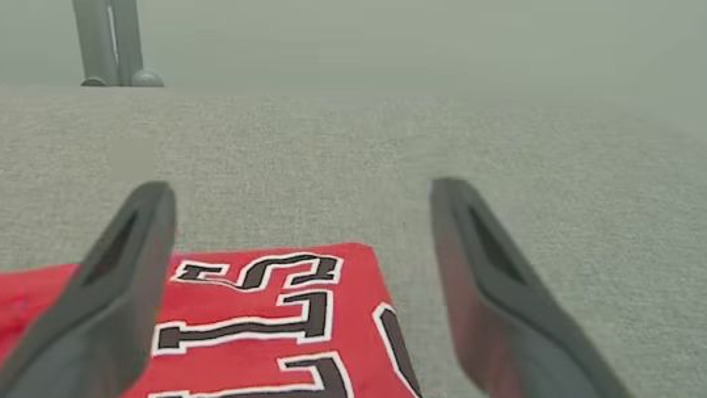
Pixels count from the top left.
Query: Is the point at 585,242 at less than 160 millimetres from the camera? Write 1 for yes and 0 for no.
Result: 0
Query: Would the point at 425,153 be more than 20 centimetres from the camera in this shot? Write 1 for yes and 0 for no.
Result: 1
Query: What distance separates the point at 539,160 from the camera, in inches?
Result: ~15.7 inches
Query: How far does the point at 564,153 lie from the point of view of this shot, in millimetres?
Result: ~412 millimetres
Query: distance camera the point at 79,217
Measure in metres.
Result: ~0.301 metres
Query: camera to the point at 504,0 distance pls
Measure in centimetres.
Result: ~71.8 centimetres
